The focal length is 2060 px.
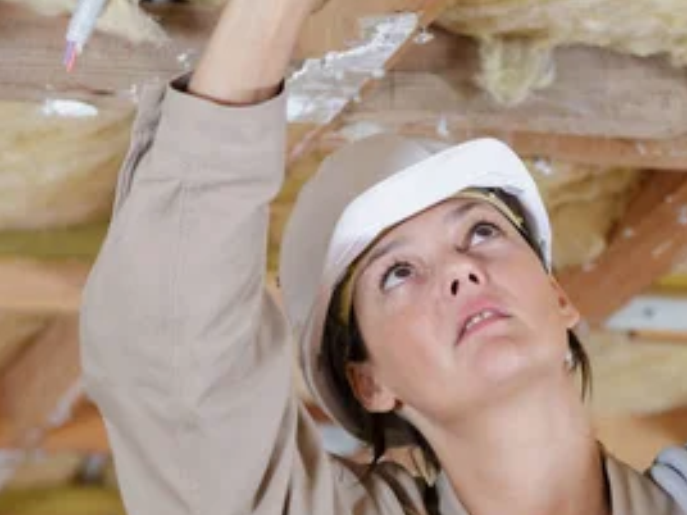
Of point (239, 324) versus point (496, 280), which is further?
point (496, 280)

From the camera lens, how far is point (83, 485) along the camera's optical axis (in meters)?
4.90

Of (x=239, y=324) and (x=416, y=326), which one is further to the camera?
(x=416, y=326)

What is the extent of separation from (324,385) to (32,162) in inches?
42.9

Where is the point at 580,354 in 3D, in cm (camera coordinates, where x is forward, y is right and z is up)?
(219, 25, -10)

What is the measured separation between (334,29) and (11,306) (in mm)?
1005

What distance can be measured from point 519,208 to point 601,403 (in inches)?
88.7

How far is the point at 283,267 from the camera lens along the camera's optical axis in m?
2.08

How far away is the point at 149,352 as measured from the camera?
5.39 feet

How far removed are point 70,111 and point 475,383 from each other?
3.11 feet

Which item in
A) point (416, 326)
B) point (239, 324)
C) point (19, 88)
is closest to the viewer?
point (239, 324)

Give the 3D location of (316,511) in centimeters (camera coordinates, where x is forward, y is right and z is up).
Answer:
(176, -2, -22)

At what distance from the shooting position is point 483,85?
107 inches

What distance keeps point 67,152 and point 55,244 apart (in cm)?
39

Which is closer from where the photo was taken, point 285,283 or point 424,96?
point 285,283

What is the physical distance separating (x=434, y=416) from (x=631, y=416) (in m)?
2.49

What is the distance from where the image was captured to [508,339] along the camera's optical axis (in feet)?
6.19

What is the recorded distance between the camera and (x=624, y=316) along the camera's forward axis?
3.59 m

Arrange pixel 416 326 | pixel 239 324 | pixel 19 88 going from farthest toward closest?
pixel 19 88 → pixel 416 326 → pixel 239 324

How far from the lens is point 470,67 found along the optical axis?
274cm

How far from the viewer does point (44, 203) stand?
3.24m

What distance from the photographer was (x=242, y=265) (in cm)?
162

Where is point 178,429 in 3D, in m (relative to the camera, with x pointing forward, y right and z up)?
(1.67, -0.13, -0.14)
